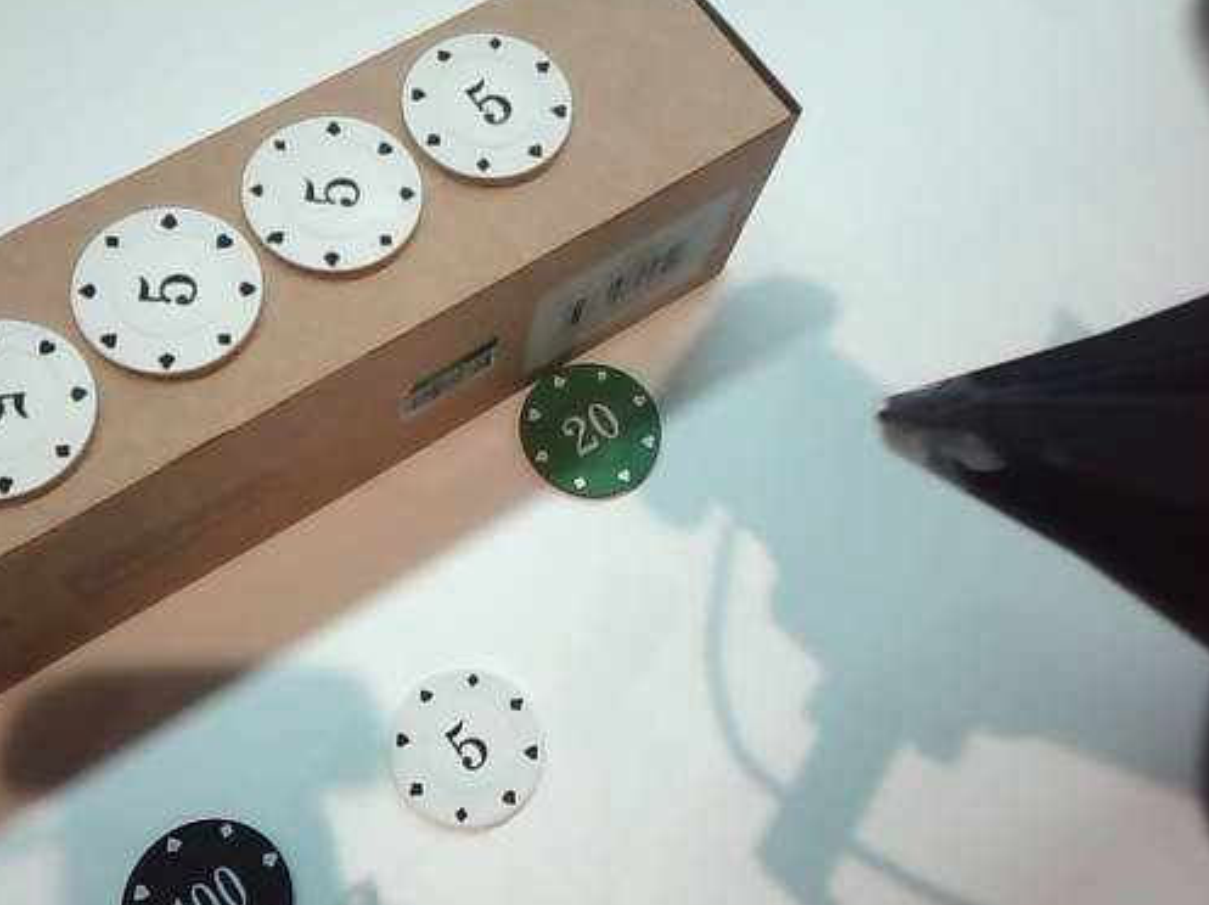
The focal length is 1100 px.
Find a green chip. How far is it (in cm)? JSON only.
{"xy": [587, 419], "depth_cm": 30.1}
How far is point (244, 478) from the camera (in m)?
0.246
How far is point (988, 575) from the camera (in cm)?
29.7
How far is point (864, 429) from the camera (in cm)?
30.8
